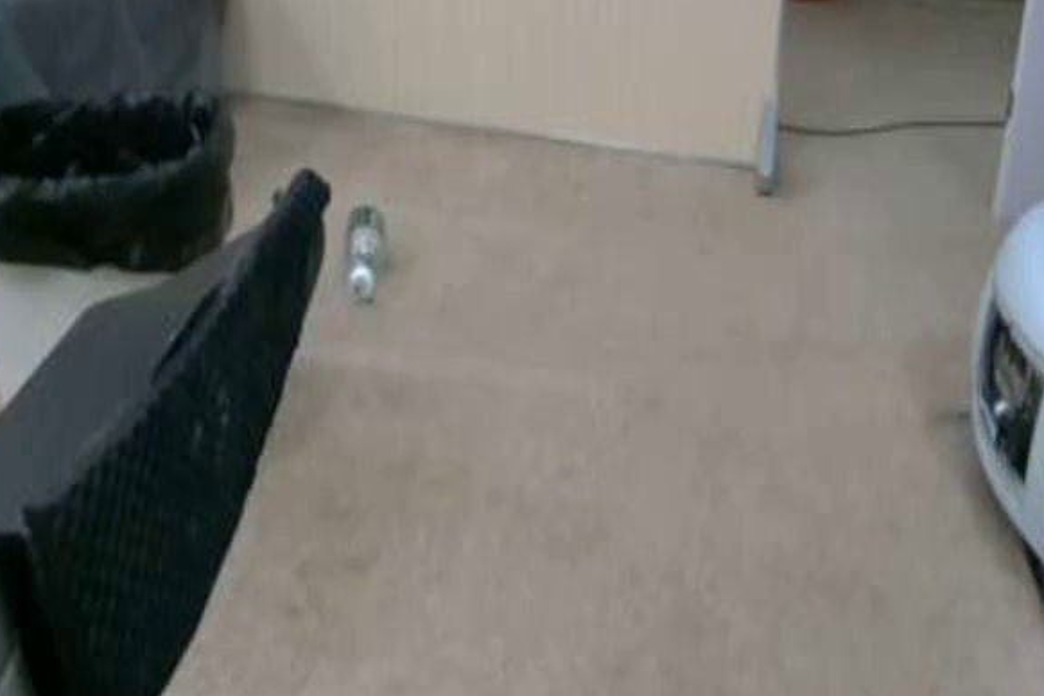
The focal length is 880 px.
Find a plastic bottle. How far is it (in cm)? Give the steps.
Location: (363, 248)
Endpoints: (365, 205), (365, 302)
Size in pixels = 302 − 205 = 97 px
Actual size ≈ 12.9 cm
Depth = focal length × actual size ÷ size in pixels = 880 × 12.9 ÷ 97 = 117.0 cm
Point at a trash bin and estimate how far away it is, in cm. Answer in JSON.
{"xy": [43, 295], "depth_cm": 75.8}
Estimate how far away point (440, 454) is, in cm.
94.1
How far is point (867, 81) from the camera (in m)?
2.52
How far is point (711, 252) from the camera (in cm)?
144.9
